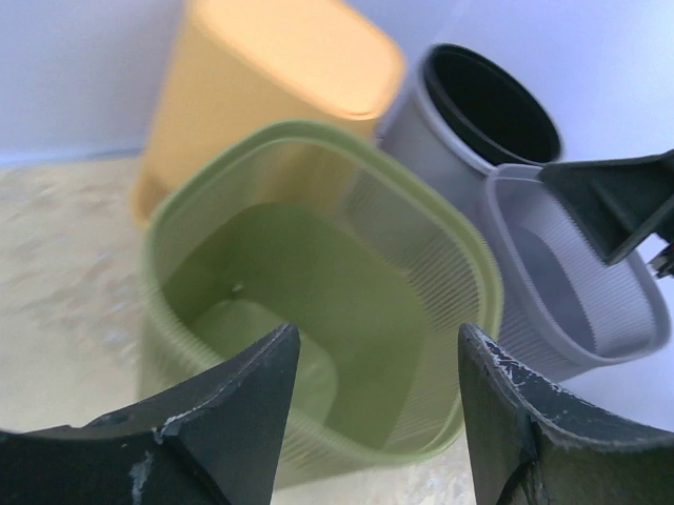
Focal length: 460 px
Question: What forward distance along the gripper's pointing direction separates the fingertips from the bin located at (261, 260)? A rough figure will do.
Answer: ~27 centimeters

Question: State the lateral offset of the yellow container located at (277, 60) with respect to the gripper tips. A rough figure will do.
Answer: Left 11 centimeters

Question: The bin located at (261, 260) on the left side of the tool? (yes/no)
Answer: Yes

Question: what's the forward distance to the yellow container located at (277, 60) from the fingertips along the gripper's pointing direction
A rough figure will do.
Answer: ~32 centimeters

